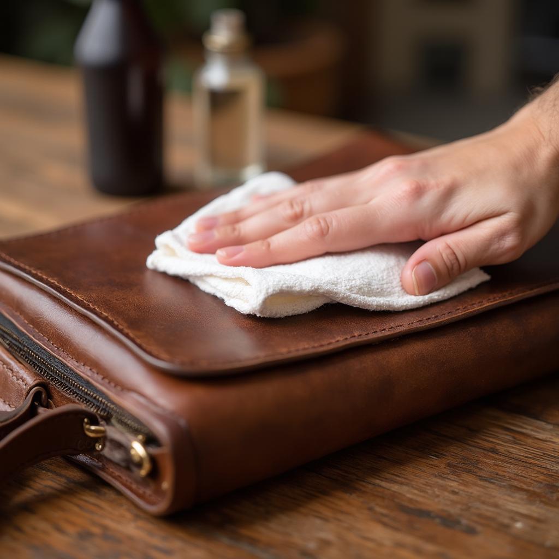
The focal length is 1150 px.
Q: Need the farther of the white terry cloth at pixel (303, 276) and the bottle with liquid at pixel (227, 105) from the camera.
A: In terms of distance to the camera, between the white terry cloth at pixel (303, 276) and the bottle with liquid at pixel (227, 105) the larger belongs to the bottle with liquid.
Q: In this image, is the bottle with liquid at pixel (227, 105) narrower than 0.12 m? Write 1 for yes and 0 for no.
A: 1
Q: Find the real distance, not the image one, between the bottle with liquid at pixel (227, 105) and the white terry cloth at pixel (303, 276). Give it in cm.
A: From the bottle with liquid at pixel (227, 105) to the white terry cloth at pixel (303, 276) it is 32.5 cm.
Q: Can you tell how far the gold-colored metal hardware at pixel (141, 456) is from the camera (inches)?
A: Along the camera's viewing axis, the gold-colored metal hardware at pixel (141, 456) is 19.9 in out.
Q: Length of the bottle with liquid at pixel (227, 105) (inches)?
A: The overall length of the bottle with liquid at pixel (227, 105) works out to 5.2 in.
